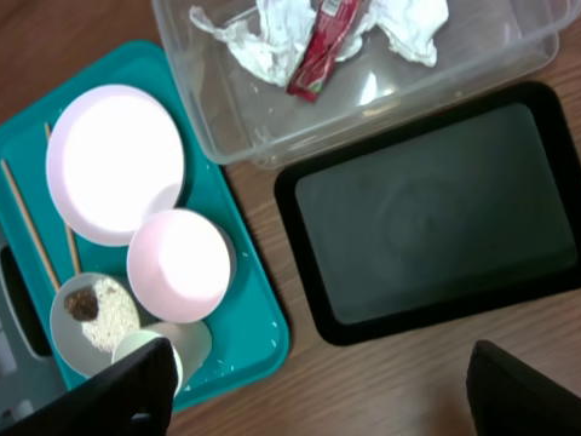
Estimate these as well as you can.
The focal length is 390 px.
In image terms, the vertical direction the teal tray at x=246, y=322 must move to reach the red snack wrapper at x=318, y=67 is up.
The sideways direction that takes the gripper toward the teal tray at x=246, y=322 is left.
